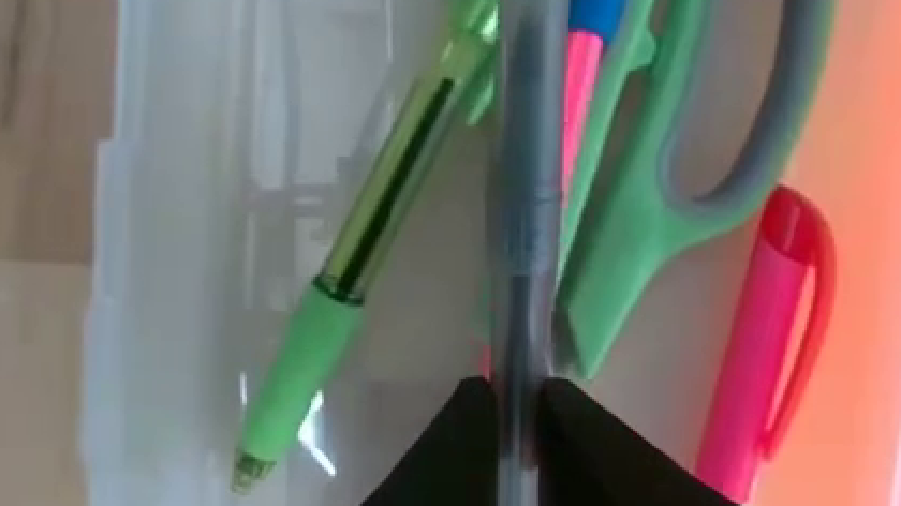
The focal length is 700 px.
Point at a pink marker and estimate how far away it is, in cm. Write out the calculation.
Location: (771, 329)
Edges: (730, 335), (815, 358)
Size in pixels = √((815 - 730)² + (358 - 335)²) = 88 px
Real size ≈ 1.6 cm
Depth = focal length × real size / size in pixels = 700 × 1.6 / 88 = 12.7 cm
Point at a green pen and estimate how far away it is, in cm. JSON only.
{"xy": [367, 243], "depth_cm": 12.3}
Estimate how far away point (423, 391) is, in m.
0.137
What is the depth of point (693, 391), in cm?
14.3
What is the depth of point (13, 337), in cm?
13.2
